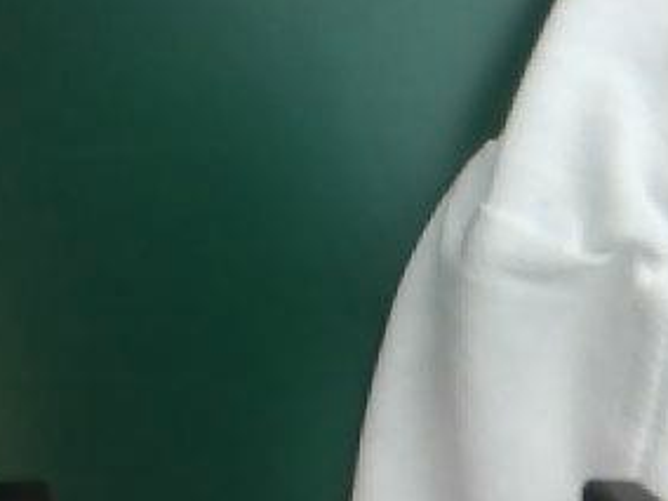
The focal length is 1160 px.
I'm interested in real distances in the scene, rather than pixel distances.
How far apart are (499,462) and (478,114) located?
64 mm

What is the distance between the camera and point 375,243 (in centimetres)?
21.3

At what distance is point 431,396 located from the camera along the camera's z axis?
21.2 centimetres

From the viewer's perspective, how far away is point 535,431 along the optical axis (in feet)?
0.697

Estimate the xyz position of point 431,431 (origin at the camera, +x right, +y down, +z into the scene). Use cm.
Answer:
(1.8, 3.3, 21.2)

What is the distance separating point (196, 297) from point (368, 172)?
0.128 ft

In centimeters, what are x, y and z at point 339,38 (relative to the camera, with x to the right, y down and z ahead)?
(0.1, -3.8, 21.0)

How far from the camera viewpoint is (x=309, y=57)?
21.0 centimetres

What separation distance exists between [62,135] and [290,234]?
4.5 centimetres

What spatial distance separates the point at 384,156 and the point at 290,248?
0.079 ft

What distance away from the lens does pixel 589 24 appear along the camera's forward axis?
208mm

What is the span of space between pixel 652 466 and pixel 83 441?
4.11 inches

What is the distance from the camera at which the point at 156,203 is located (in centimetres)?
21.1

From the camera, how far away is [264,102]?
0.690ft

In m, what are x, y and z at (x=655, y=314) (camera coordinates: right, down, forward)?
(0.058, 0.012, 0.213)

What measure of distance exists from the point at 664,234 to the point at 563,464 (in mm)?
46

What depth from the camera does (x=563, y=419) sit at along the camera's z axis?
213 millimetres

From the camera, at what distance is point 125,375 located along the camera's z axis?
21.3 centimetres
